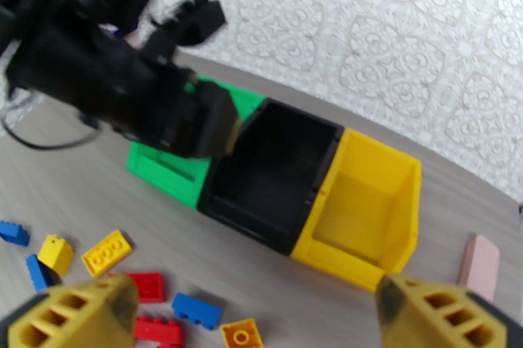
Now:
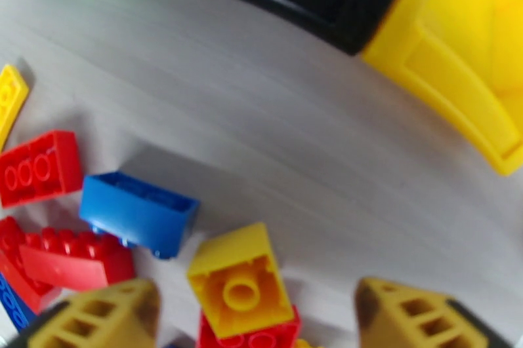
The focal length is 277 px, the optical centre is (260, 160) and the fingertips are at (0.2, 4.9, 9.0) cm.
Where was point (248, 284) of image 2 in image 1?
[244, 333]
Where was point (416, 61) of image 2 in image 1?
[311, 253]
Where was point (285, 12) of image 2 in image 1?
[260, 240]
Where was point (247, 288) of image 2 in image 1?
[243, 335]
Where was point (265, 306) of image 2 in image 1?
[251, 344]
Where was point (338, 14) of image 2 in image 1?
[280, 241]
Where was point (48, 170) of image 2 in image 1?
[151, 288]
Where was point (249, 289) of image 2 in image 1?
[244, 335]
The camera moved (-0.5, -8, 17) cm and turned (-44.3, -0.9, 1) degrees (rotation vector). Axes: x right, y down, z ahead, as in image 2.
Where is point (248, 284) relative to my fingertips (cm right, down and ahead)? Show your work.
In image 1: (244, 333)
Lens distortion: too large to triangulate
Depth ≈ 9.3 cm
Right of the camera ≈ -0.4 cm
Down from the camera ≈ 4.6 cm
Offset = (right, down, depth) - fingertips = (-0.4, 4.6, 9.3) - (0.2, 4.9, 9.0) = (-0.6, -0.3, 0.3) cm
If I closed now, would that point be between the fingertips? yes
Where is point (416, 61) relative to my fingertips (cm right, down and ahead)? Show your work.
In image 1: (311, 253)
Lens distortion: too large to triangulate
Depth ≈ 9.1 cm
Right of the camera ≈ 6.3 cm
Down from the camera ≈ -4.0 cm
Offset = (right, down, depth) - fingertips = (6.3, -4.0, 9.1) - (0.2, 4.9, 9.0) = (6.1, -8.9, 0.1) cm
If I closed now, would that point be between the fingertips? no
